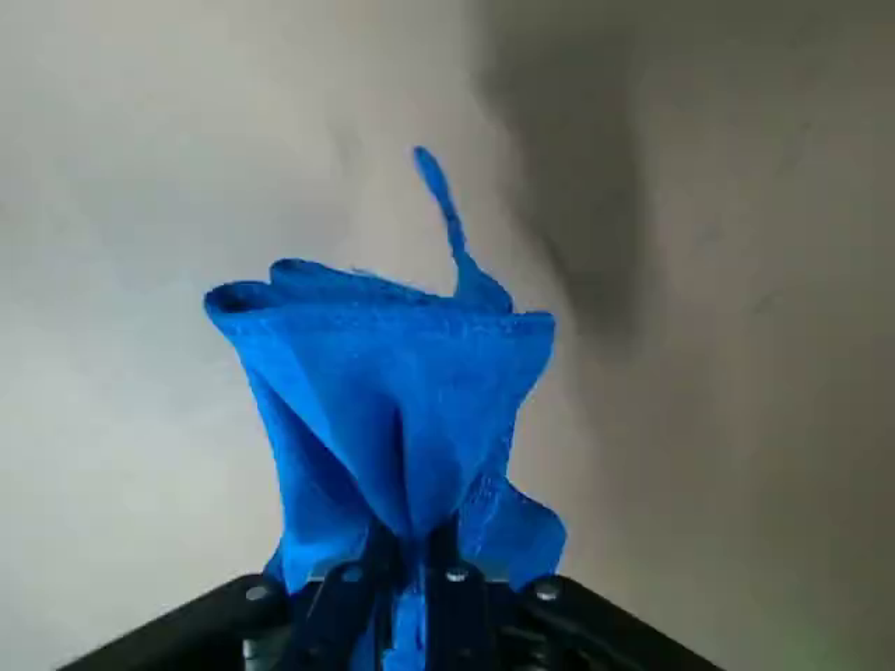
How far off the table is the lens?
27.5cm
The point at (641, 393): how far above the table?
0.0cm
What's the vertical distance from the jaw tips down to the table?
15.5cm
